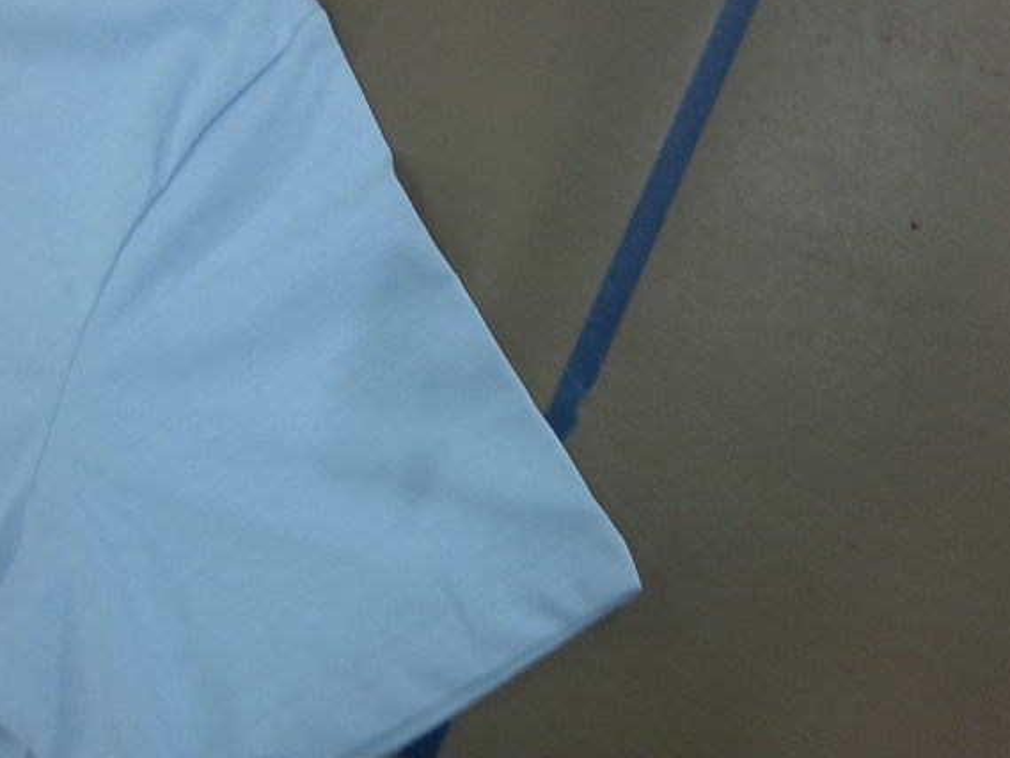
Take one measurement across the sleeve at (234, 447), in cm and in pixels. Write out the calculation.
Physical size: about 17.3 cm
Opposite edges: (1, 579), (476, 311)
Size in the image = sqrt((476 - 1)^2 + (579 - 311)^2) = 545 px
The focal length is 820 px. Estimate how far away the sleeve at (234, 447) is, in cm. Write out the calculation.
Distance from the camera = focal length * physical size / size in the image = 820 * 17.3 / 545 = 26.0 cm
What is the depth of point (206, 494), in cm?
26.1
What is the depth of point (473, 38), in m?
0.287
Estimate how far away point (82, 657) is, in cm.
25.3
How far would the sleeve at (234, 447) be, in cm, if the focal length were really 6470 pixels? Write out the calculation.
Distance from the camera = focal length * physical size / size in the image = 6470 * 17.3 / 545 = 205.4 cm
